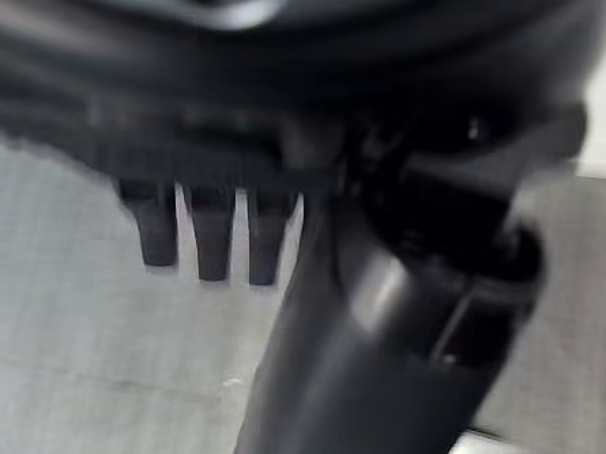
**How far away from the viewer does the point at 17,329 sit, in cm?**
around 59 centimetres

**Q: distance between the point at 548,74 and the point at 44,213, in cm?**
around 72 centimetres

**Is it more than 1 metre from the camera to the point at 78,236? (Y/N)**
N

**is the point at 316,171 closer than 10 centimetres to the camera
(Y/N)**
Y

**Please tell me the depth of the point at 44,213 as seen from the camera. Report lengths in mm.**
around 637 millimetres

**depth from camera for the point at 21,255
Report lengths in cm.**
around 62 centimetres

